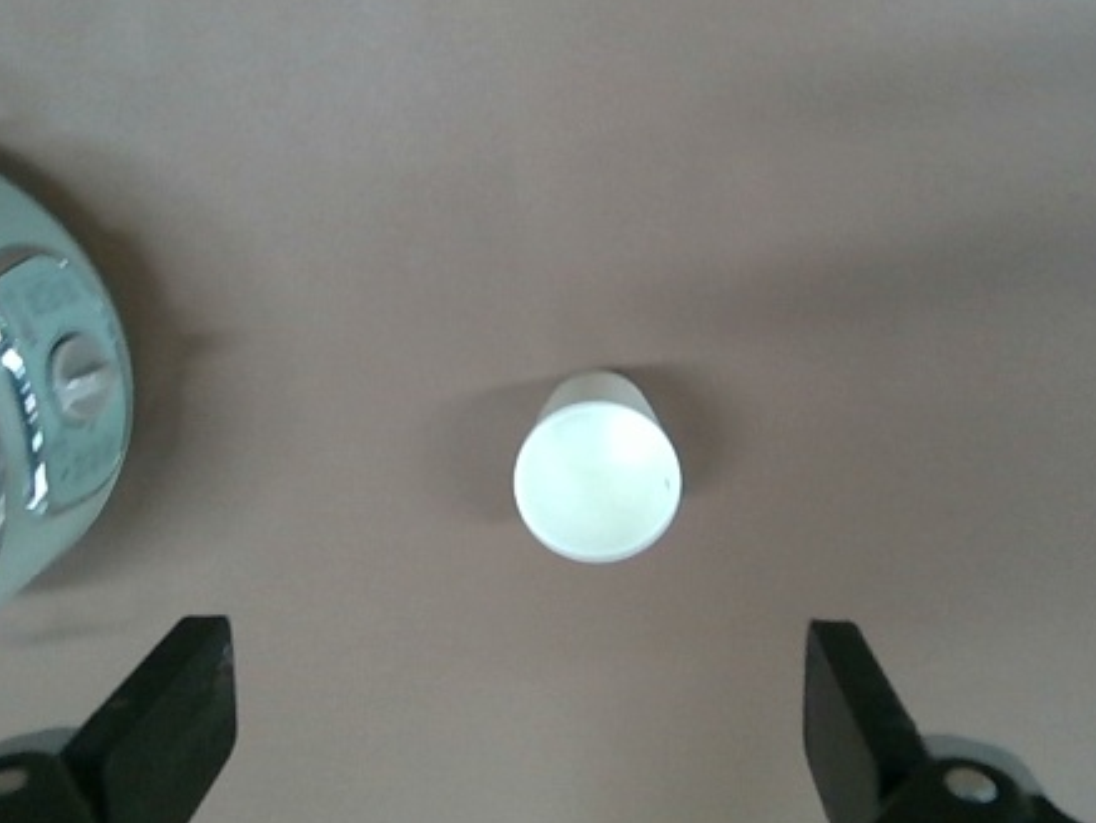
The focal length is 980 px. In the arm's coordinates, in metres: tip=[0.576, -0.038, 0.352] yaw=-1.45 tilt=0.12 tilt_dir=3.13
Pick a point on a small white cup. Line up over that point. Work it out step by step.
Small white cup: pixel (568, 480)
Going straight down, the gripper lands at: (570, 283)
Error right in the picture ~ 0.000 m
Error up in the picture ~ -0.073 m
Picture right, in the arm's axes = (cos(yaw), sin(yaw)) = (cos(-1.45), sin(-1.45)) = (0.121, -0.993)
Picture up, in the arm's axes = (-sin(yaw), cos(yaw)) = (0.993, 0.121)
Move = error right * picture right + error up * picture up = 0.000 * (0.121, -0.993) + (-0.073) * (0.993, 0.121) = (-0.072, -0.009) m
Goal = tip + move = (0.576, -0.038) + (-0.072, -0.009) = (0.504, -0.047) m
Length of the move = sqrt((-0.072)**2 + (-0.009)**2) = 0.073 m
Lined up before moving (within 0.02 m)? 0.073 >= 0.02, so no
